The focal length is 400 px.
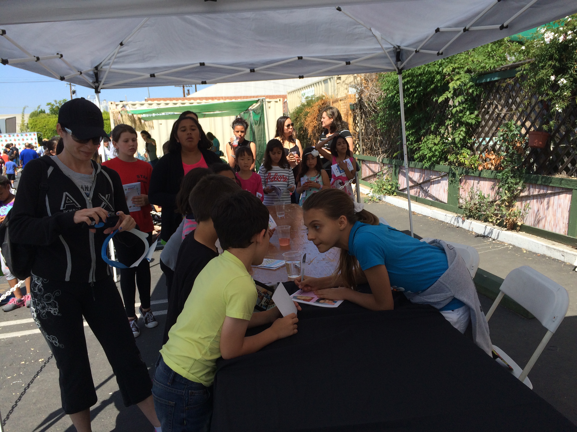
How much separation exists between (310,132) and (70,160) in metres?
11.1

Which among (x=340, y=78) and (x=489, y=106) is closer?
(x=489, y=106)

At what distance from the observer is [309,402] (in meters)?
1.24

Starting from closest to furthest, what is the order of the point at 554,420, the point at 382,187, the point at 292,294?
the point at 554,420
the point at 292,294
the point at 382,187

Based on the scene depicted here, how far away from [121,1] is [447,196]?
663cm

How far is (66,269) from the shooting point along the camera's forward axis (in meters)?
1.91

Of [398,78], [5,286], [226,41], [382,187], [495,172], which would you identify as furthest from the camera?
[382,187]

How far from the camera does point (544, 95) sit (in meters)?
5.28

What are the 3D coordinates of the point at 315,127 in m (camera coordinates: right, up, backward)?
(0.82, 2.75, -12.34)

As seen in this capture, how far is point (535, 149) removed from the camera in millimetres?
5629

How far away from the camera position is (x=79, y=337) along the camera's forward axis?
2.00 metres

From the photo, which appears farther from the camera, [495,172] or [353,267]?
[495,172]

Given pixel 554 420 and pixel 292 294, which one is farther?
pixel 292 294

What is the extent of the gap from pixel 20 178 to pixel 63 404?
3.72 ft

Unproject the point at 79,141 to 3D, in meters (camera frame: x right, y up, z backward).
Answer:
(-1.01, 0.36, -1.93)

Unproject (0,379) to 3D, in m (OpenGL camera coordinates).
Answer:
(-2.25, -1.28, -3.11)

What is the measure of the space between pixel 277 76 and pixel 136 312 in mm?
3249

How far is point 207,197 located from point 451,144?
6488mm

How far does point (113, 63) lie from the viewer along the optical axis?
474cm

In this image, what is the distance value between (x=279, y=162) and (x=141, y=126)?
7699mm

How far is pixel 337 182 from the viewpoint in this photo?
214 inches

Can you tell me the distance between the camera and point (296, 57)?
474 cm

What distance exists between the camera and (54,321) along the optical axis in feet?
6.30
